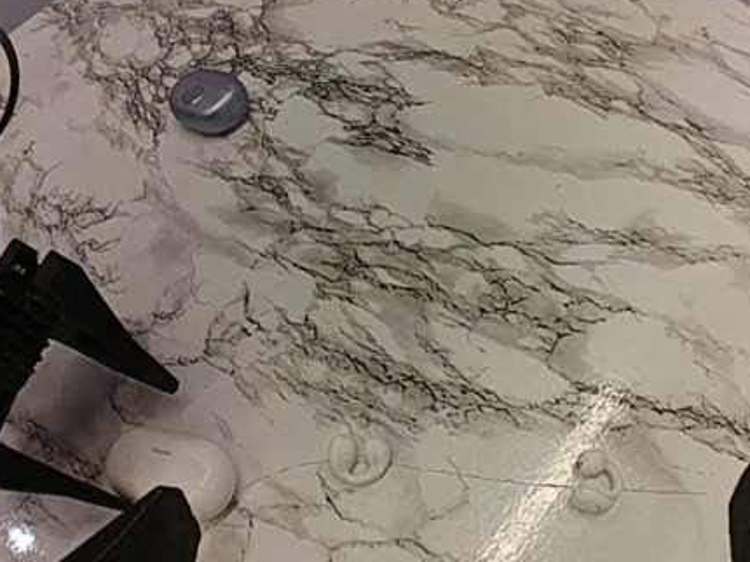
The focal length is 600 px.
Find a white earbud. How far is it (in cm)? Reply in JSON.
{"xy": [360, 463], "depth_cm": 25.8}
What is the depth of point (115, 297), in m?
0.321
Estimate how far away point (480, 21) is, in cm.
45.8
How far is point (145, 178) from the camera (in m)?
0.379
